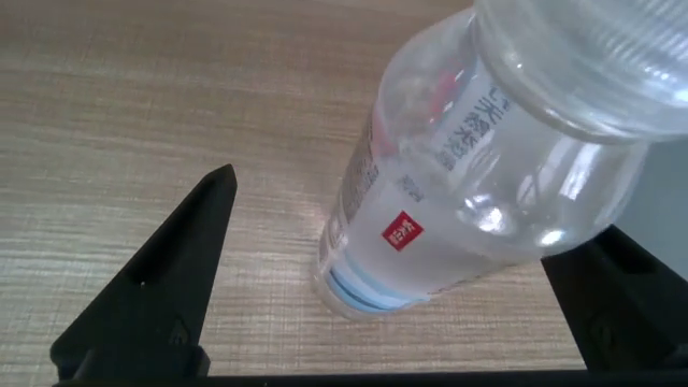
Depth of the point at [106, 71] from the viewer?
0.242 m.

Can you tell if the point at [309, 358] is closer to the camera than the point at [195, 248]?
No.

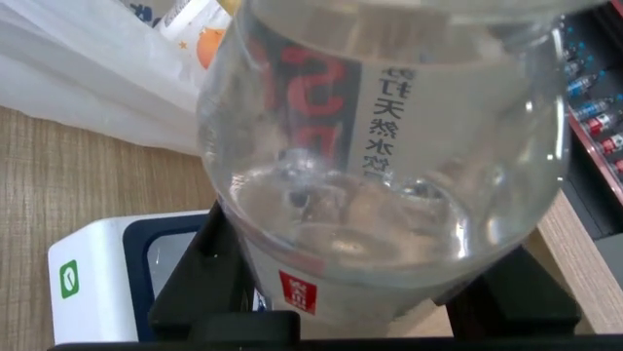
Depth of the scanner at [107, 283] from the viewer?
0.161 m.

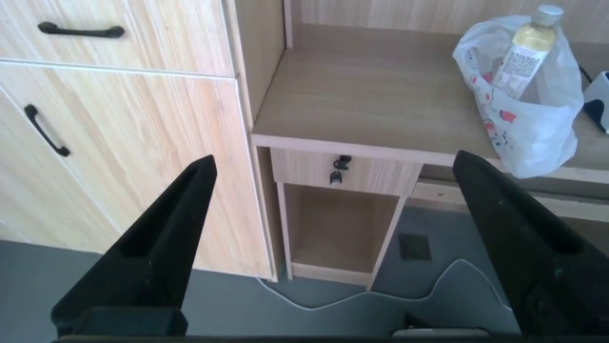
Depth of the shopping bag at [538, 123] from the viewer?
0.429 m.

